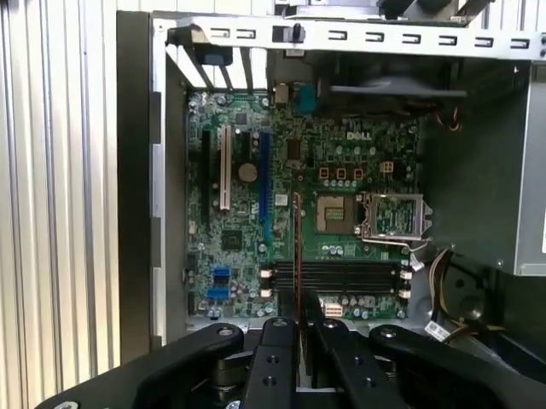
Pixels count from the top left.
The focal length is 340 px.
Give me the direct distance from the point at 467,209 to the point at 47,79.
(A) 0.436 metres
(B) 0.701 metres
A
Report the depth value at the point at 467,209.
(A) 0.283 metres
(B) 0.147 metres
A
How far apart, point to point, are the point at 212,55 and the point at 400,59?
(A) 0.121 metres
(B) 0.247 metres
A
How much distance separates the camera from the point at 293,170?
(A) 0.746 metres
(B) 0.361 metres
B
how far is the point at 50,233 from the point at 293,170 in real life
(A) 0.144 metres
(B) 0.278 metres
B
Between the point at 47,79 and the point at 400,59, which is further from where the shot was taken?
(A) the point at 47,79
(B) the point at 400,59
A
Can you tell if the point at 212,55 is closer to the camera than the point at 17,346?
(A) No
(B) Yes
B
